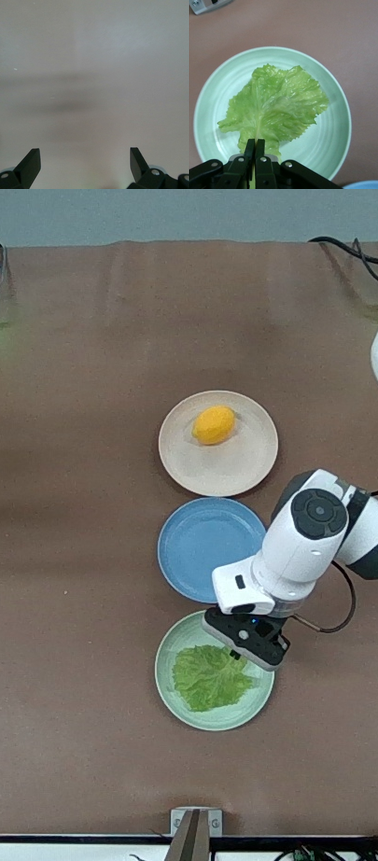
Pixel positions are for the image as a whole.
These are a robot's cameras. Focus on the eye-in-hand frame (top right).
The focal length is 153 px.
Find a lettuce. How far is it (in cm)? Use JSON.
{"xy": [276, 106], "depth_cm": 18.1}
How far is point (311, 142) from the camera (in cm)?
20.6
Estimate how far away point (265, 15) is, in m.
0.265
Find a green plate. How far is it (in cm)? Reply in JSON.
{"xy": [215, 93], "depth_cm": 21.2}
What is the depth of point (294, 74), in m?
0.189
